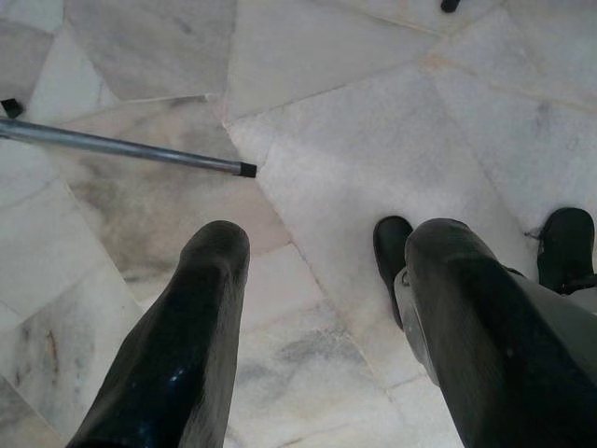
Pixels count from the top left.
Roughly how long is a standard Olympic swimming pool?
50 metres
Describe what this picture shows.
Two dark gripper fingers point down over a pale marble floor, with a metal bar at the left and someone's dark shoes at the right.
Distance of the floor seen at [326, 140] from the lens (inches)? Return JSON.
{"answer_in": 23.4}
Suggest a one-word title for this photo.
Underfoot
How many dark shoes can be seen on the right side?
Two shoes
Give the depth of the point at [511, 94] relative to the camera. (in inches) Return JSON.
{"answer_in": 22.3}
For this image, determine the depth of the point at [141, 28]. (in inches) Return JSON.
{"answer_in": 23.9}
